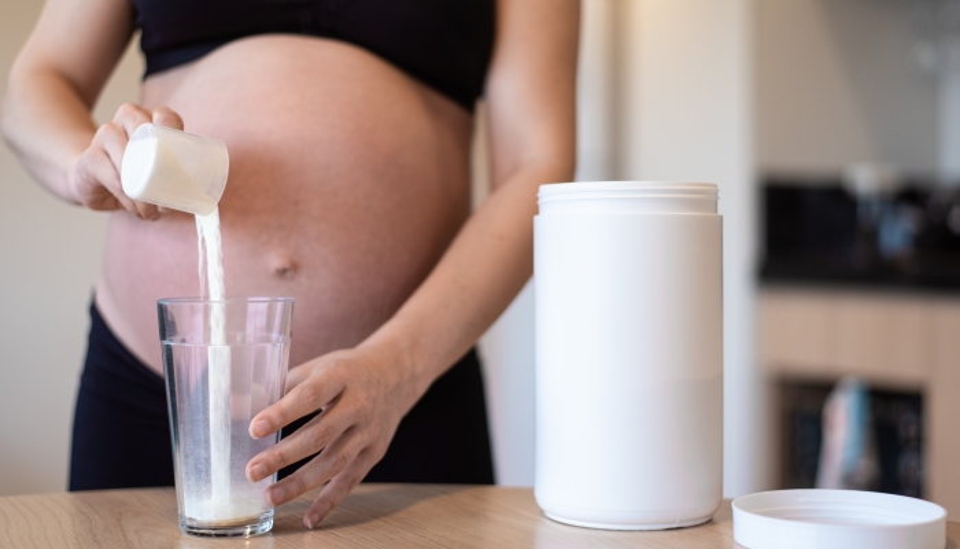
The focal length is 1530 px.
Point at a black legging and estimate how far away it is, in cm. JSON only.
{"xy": [148, 453], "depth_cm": 127.5}
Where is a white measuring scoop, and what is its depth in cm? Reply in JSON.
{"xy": [174, 169], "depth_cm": 95.5}
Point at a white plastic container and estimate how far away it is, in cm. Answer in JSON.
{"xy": [628, 353], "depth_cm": 96.8}
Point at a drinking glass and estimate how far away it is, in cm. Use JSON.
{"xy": [221, 405], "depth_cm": 95.2}
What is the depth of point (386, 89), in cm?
130.2
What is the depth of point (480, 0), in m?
1.32
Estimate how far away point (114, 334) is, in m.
1.31
